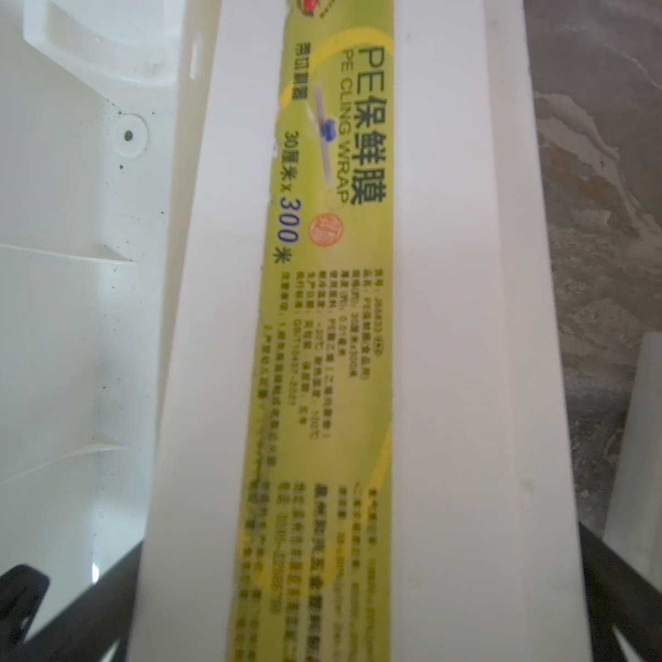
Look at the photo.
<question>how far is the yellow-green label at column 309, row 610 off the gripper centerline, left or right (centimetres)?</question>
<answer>The left/right gap between the gripper fingers and the yellow-green label measures 1.1 centimeters to the left.</answer>
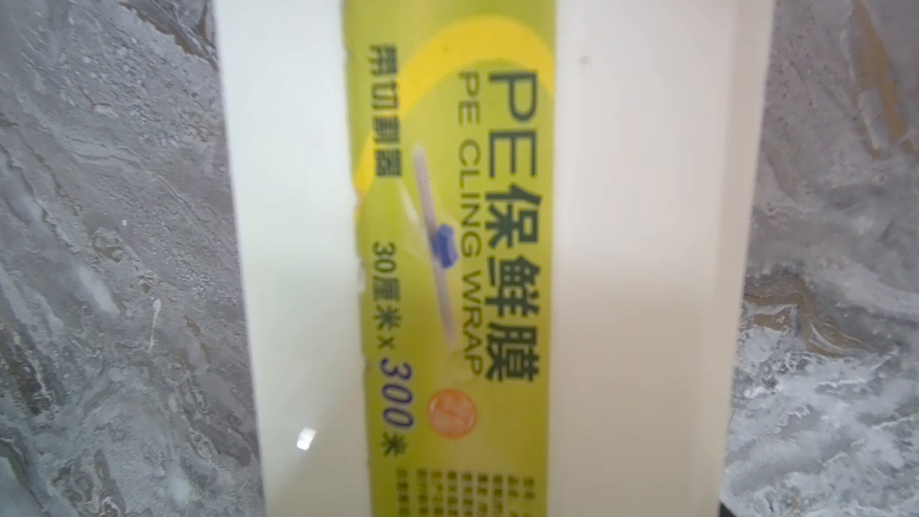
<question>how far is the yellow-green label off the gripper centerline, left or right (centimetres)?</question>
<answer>The left/right gap between the gripper fingers and the yellow-green label measures 0.9 centimeters to the left.</answer>
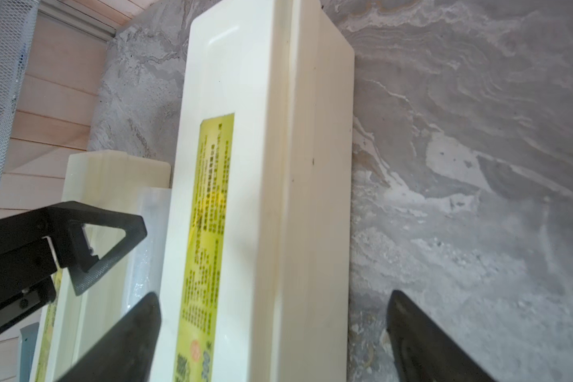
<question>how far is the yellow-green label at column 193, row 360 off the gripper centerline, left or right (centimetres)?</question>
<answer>The left/right gap between the gripper fingers and the yellow-green label at column 193, row 360 measures 4.0 centimeters to the left.</answer>
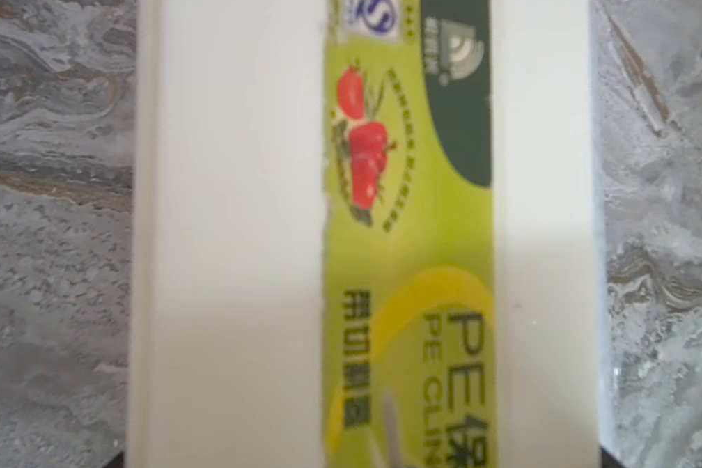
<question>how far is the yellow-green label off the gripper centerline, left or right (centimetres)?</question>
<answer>The left/right gap between the gripper fingers and the yellow-green label measures 0.7 centimeters to the right.</answer>
